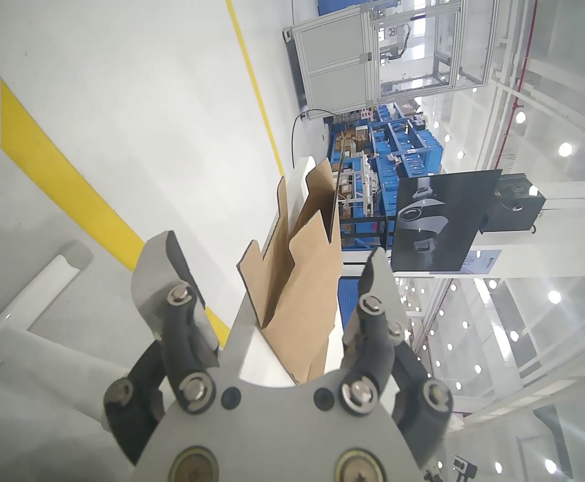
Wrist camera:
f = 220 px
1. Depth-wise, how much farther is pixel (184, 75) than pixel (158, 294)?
0.80m
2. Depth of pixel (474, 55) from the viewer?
2.23m
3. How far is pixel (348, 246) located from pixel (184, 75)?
3.15m
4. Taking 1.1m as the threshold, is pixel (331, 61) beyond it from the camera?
yes
